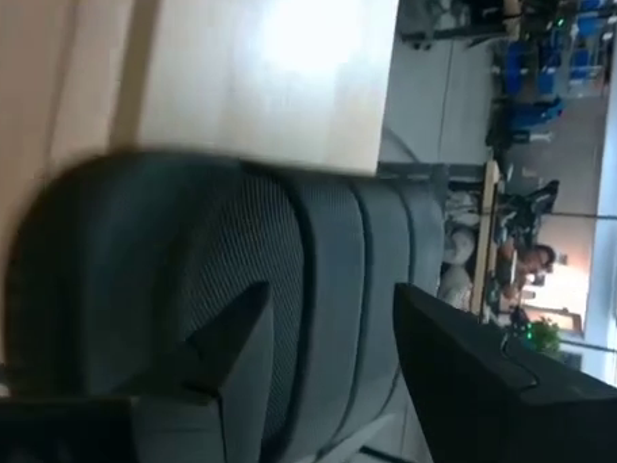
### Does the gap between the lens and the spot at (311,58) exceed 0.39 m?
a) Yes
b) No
b

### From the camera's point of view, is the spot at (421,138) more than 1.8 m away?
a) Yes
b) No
a

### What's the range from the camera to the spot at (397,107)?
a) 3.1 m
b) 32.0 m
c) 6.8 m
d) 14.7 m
a

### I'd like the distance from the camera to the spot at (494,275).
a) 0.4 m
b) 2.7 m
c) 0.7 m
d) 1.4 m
b

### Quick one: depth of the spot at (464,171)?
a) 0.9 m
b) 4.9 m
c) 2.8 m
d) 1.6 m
c

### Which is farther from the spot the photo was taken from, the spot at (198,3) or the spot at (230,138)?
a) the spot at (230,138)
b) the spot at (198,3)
a

